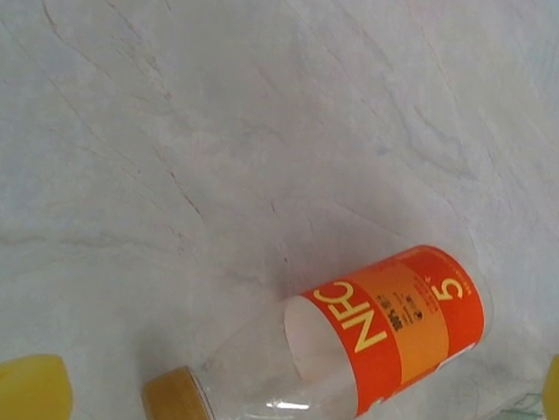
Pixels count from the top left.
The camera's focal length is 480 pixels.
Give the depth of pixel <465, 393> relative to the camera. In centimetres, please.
~28.5 centimetres
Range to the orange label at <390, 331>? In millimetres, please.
~195 millimetres
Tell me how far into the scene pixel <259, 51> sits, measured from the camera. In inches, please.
~10.4 inches
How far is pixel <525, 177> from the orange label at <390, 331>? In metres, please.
~0.231 metres
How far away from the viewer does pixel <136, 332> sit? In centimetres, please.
~20.6 centimetres
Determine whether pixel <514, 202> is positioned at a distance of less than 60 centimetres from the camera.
Yes
